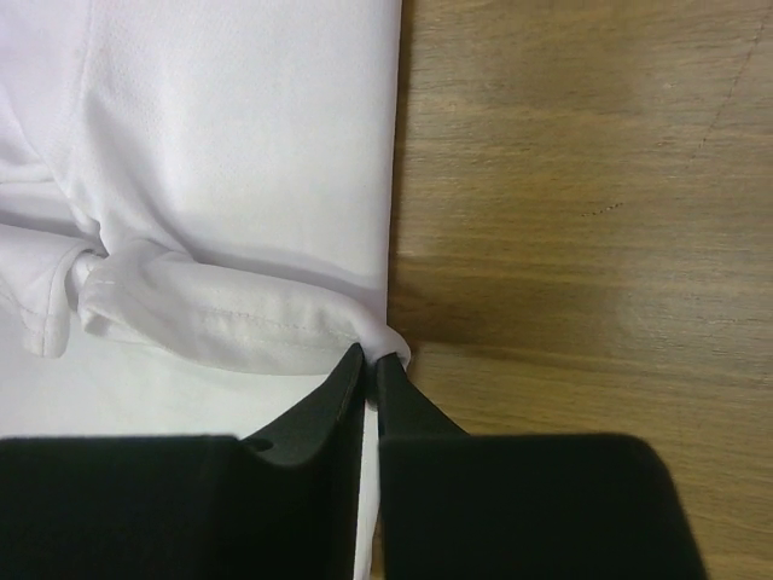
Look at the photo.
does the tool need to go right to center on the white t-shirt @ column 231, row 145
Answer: No
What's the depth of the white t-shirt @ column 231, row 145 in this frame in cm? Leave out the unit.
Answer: 14.6
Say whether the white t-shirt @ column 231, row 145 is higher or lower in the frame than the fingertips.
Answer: Higher
